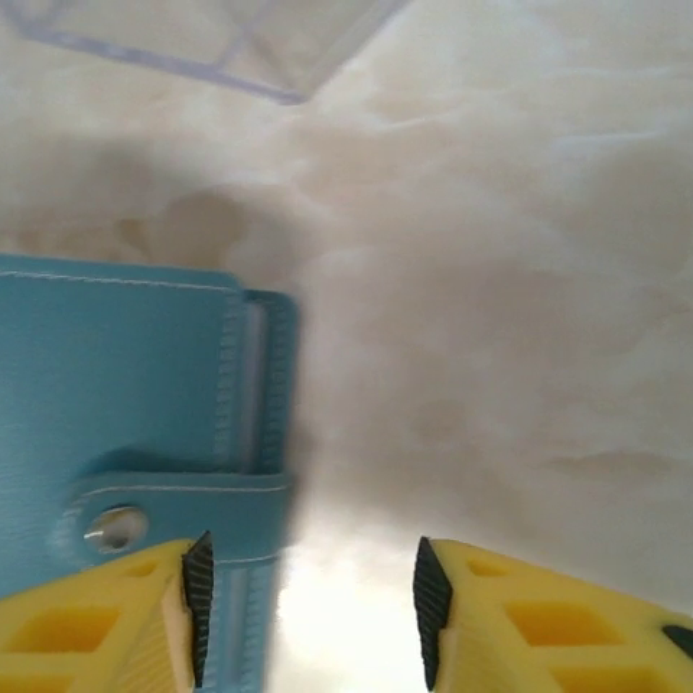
Query: Let me know the depth of the small teal-blue folding wallet. Use inches. A rough figure will do. Use a full sentence.
Result: In this image, the depth of the small teal-blue folding wallet is roughly 4 in.
Query: What's the distance from my viewpoint to the shiny silver snap in inches? A rough figure will do. Use a full sentence.
Result: The estimated depth of the shiny silver snap from the camera is 4 in.
